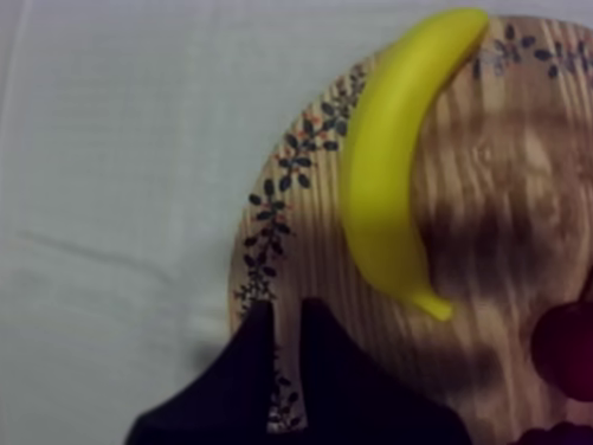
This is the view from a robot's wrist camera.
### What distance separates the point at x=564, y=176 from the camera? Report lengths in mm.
Somewhere near 215 mm.

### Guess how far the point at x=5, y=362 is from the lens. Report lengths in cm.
Depth: 36.6 cm.

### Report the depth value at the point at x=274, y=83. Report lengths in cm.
It's 27.1 cm away.

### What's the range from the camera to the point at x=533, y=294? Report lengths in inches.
About 8.9 in.

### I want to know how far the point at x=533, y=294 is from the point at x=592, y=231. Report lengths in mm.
About 48 mm apart.

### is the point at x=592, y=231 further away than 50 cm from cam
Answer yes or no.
no

